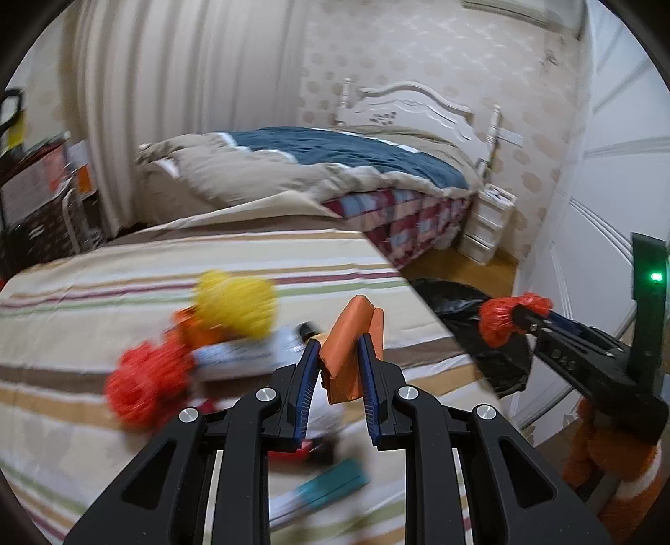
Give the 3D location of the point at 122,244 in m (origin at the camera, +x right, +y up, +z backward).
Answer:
(-0.360, 0.062, -0.316)

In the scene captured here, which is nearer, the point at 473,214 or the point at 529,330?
the point at 529,330

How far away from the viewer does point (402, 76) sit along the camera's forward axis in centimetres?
178.6

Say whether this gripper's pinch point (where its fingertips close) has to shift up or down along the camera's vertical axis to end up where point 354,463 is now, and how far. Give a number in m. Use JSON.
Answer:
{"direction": "down", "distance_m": 0.095}

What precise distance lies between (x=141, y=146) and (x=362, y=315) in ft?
5.967

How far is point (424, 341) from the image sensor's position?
0.257 meters

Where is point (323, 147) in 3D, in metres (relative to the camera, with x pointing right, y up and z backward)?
(-0.059, 0.603, -1.042)

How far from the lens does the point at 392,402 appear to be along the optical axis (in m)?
0.074

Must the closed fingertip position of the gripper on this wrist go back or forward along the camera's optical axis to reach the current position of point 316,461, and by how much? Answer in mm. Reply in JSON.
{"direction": "forward", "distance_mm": 20}

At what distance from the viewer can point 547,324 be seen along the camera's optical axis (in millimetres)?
138

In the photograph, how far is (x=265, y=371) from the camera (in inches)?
7.70

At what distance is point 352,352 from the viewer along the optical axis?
0.386 ft

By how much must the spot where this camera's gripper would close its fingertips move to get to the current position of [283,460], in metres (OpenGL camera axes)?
(-0.036, -0.086, -0.010)

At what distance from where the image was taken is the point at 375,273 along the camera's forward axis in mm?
346

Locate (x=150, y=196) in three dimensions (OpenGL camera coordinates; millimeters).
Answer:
(-1149, 526, -1211)

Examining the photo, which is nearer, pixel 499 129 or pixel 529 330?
pixel 529 330

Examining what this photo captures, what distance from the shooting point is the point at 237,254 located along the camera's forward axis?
1.113ft

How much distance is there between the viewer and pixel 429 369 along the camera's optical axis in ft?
0.748

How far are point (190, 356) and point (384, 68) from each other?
109.20 inches

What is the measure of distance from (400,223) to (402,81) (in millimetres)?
1937

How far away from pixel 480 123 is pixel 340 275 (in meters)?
2.158

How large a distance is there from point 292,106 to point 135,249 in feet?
8.115

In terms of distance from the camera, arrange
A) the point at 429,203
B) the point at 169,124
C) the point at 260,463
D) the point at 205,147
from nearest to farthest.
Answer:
1. the point at 260,463
2. the point at 205,147
3. the point at 429,203
4. the point at 169,124

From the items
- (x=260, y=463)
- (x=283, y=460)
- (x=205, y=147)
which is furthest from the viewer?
(x=205, y=147)

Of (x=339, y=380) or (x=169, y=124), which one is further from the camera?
(x=169, y=124)

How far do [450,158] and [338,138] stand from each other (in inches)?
30.74

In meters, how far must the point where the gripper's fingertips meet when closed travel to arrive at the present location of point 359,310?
0.023
